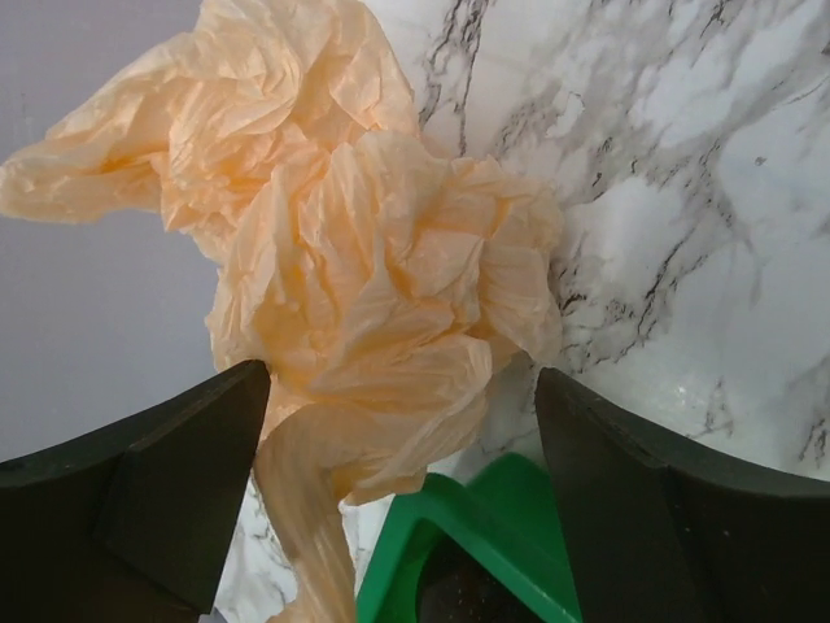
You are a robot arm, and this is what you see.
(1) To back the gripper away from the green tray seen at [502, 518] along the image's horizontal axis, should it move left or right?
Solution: left
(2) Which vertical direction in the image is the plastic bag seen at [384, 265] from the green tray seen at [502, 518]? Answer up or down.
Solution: up
